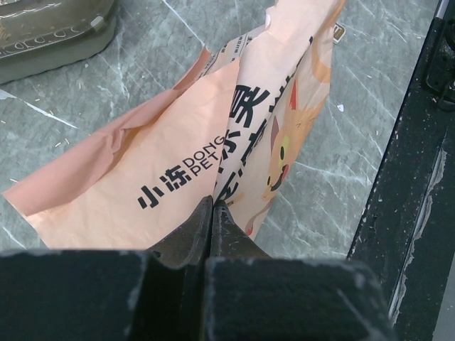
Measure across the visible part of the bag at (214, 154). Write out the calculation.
Physical size ≈ 12.1 cm
Endpoints: (168, 90), (262, 221)
Size in the image = √((262 - 168)² + (221 - 90)²) = 161 px
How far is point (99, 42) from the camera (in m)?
0.29
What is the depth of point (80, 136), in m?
0.30
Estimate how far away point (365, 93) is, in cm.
35.4
